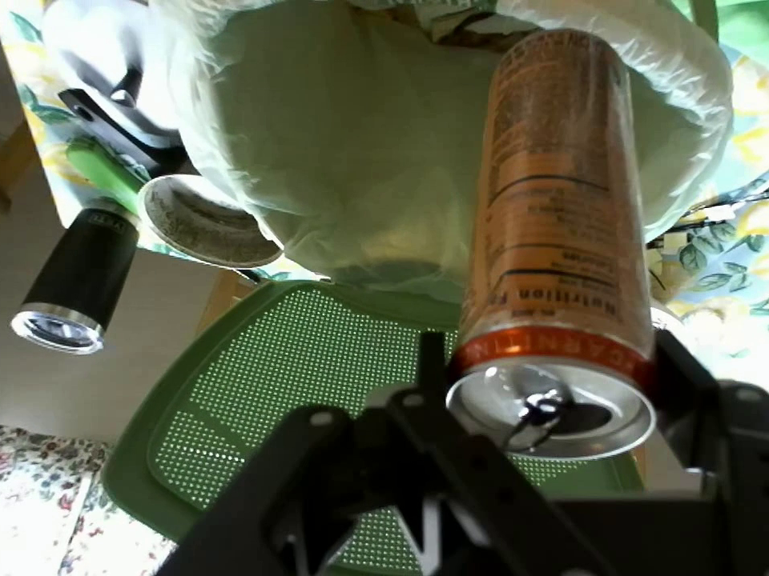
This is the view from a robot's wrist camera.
Input: longest dimension the black tumbler
Give it in cm. Just the number.
Output: 17.8
Input: the can at x=552, y=365 how wide
Give it in cm. Just the number.
Output: 4.6
Input: The black tumbler is how far from the camera? Give it in cm. Just the number.
Output: 63.4
Input: I want to know how far the black tumbler at x=61, y=321 is from the can at x=552, y=365. Give it in cm. Just the number.
Output: 66.2
